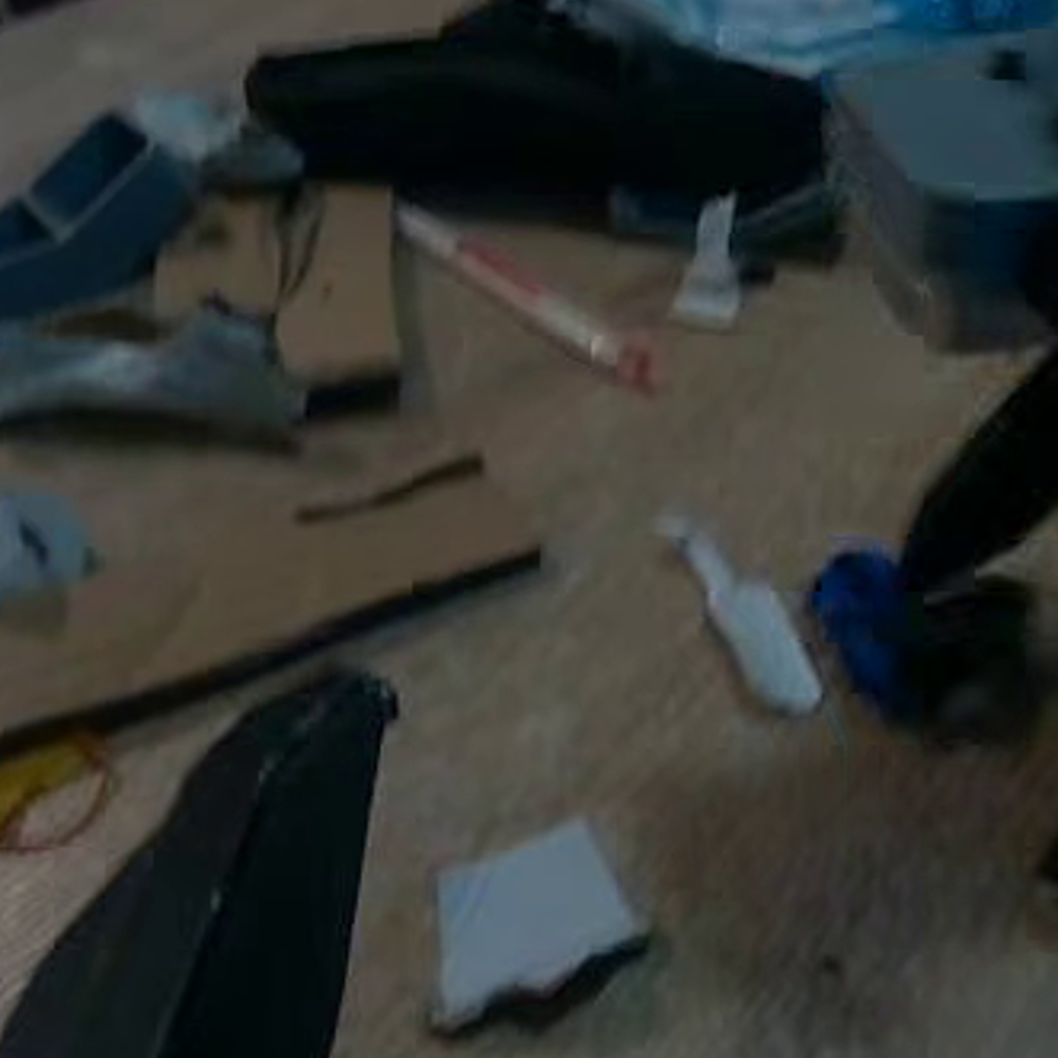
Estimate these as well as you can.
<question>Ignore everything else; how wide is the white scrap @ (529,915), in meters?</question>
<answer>about 0.038 meters</answer>
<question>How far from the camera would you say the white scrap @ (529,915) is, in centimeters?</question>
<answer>about 24.8 centimeters</answer>
